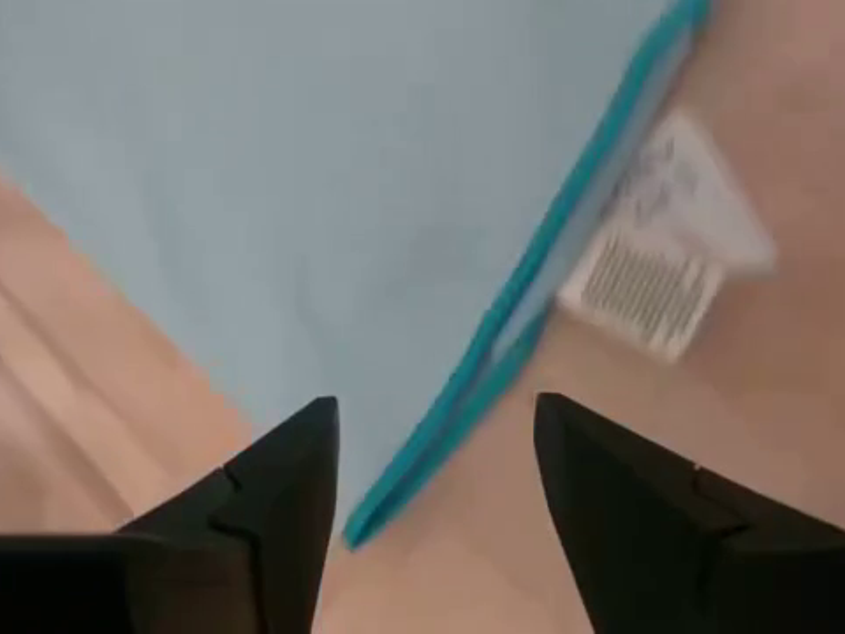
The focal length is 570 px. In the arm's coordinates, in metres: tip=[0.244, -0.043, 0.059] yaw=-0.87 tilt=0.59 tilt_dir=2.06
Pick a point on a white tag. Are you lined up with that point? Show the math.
White tag: at (666, 242)
Going straight down, the gripper lands at: (549, 338)
Error right in the picture ≈ 0.027 m
Error up in the picture ≈ 0.029 m
Picture right, in the arm's axes = (cos(yaw), sin(yaw)) = (cos(-0.87), sin(-0.87)) = (0.645, -0.764)
Picture up, in the arm's axes = (-sin(yaw), cos(yaw)) = (0.764, 0.645)
Move = error right · picture right + error up · picture up = 0.027 · (0.645, -0.764) + 0.029 · (0.764, 0.645) = (0.040, -0.002) m
Goal = tip + move = (0.244, -0.043) + (0.040, -0.002) = (0.284, -0.045) m
Distance to move = √(0.040² + (-0.002)²) = 0.040 m
Lined up (within 0.02 m)? 0.040 ≥ 0.02, so no
